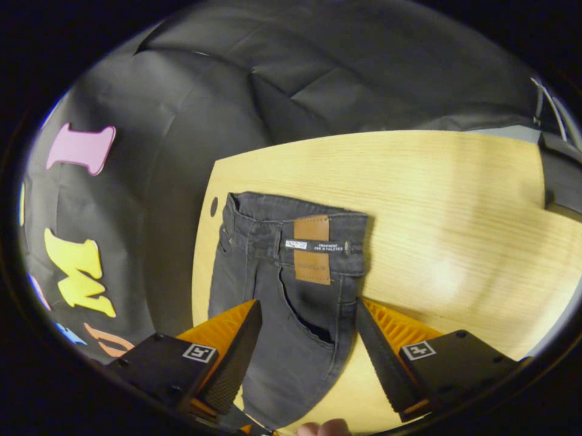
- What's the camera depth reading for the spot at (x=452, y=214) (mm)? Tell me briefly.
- 99 millimeters or so.
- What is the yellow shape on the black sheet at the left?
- It looks like a cut-out letter, such as an M or a W.
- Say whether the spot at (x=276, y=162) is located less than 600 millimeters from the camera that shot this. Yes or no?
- yes
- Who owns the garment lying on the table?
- I can't tell who owns it from the photo.
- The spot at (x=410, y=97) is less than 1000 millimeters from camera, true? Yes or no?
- yes
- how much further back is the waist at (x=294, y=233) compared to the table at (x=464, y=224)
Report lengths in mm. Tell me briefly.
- Just about 111 millimeters.
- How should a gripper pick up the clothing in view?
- Pinch the waistband firmly and lift slowly.
